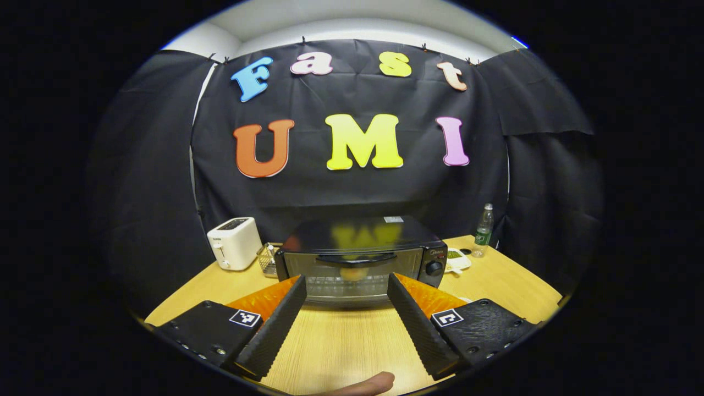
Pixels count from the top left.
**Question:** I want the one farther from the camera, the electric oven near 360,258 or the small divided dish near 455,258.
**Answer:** My answer is the small divided dish.

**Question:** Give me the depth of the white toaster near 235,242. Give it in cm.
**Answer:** It's 45.9 cm away.

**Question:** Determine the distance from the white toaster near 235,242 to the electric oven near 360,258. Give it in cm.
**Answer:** 42.7 cm or so.

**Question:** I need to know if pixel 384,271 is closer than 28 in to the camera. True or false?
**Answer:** true

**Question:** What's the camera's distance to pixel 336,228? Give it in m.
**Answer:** The camera is 0.420 m from pixel 336,228.

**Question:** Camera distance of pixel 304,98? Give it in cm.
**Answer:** It's about 67.8 cm away.

